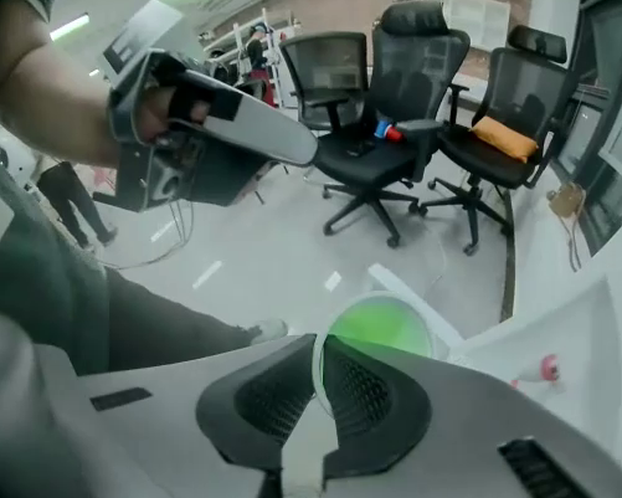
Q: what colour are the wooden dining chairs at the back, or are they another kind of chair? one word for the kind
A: office
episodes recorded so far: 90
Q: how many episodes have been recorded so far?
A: 90 episodes
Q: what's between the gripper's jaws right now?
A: the rim of a round container
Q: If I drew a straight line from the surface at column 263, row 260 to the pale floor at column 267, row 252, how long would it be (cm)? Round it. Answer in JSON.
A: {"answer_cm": 5}
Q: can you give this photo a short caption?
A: gripper at work in a bright office
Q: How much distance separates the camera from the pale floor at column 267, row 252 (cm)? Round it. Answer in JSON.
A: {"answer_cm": 104}
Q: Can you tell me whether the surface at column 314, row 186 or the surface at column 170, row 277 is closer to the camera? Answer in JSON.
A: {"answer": "surface at column 170, row 277"}
